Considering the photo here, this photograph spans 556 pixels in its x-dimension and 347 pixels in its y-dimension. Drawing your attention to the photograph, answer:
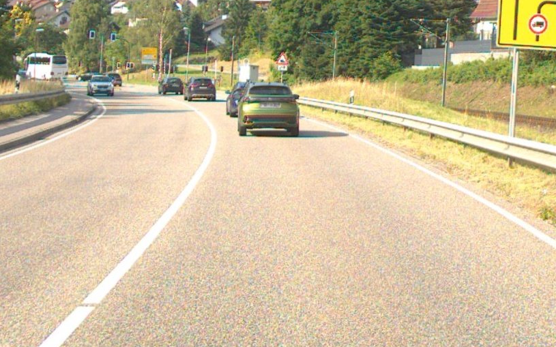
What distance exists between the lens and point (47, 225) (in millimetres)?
12221

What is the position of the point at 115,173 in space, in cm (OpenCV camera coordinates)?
(-269, -1, 1866)

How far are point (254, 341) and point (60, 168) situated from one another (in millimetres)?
13594

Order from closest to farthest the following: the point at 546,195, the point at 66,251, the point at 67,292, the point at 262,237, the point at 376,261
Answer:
the point at 67,292 < the point at 376,261 < the point at 66,251 < the point at 262,237 < the point at 546,195

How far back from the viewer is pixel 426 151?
23217mm

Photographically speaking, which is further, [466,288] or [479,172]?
[479,172]

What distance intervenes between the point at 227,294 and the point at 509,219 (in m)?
5.16

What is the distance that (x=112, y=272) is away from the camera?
9.17 metres

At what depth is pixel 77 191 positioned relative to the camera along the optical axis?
51.9 feet

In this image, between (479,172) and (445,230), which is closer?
(445,230)

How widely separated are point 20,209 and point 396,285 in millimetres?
6495

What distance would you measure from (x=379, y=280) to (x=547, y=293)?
1.35 meters

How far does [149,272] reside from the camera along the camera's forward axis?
911 centimetres

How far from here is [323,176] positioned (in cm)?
1812

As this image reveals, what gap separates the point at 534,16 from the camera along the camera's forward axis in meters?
20.1

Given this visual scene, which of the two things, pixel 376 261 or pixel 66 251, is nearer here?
pixel 376 261

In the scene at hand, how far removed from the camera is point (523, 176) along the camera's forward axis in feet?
52.6

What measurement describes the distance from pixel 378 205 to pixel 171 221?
2.91 metres

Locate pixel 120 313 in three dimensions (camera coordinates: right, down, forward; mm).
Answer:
(-1068, 907, 7708)

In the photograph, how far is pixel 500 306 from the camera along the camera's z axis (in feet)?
25.5

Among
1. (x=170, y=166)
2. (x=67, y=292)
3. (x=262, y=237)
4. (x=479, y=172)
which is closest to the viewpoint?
(x=67, y=292)

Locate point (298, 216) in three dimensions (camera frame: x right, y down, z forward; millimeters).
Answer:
(246, 475, 12866)

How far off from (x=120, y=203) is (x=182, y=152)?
32.4 feet
